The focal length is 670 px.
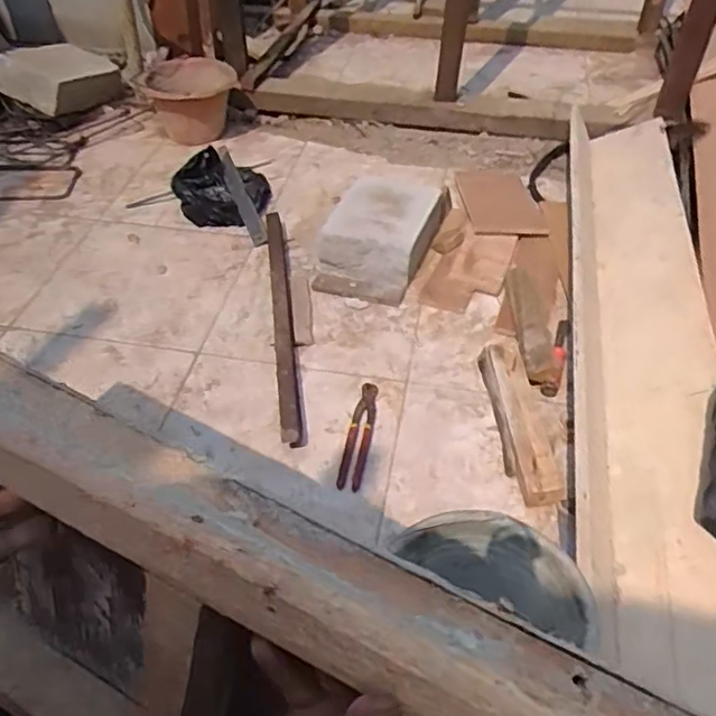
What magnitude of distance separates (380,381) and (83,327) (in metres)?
0.59

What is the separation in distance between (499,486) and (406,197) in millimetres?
617

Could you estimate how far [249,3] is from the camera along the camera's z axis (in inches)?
94.51

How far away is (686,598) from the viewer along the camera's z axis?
0.82 m

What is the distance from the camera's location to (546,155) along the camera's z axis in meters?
1.79

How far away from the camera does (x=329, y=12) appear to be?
7.937 feet

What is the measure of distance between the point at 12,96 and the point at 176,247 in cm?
76.8

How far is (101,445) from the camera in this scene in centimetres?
37.2

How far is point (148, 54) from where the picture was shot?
7.312 feet

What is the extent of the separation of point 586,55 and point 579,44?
3.76 inches

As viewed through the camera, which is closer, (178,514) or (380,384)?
(178,514)

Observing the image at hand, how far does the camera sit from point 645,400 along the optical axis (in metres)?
1.10

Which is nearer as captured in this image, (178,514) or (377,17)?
(178,514)

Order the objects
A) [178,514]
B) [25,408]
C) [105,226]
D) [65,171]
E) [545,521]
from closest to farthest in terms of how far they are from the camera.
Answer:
[178,514], [25,408], [545,521], [105,226], [65,171]

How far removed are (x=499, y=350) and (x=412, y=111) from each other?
3.128ft

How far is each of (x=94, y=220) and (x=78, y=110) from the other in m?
0.47

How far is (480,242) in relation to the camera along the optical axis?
146.9 cm

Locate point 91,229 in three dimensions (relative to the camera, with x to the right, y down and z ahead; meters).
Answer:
(-0.611, -0.295, 1.518)

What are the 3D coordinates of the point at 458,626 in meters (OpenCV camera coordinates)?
(0.050, 0.133, 0.327)

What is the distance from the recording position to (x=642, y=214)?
1.51m

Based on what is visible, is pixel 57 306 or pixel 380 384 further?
pixel 57 306

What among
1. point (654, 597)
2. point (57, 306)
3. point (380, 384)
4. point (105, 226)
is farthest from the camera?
point (105, 226)

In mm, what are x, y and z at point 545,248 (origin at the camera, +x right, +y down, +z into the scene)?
(399, -233, 1441)
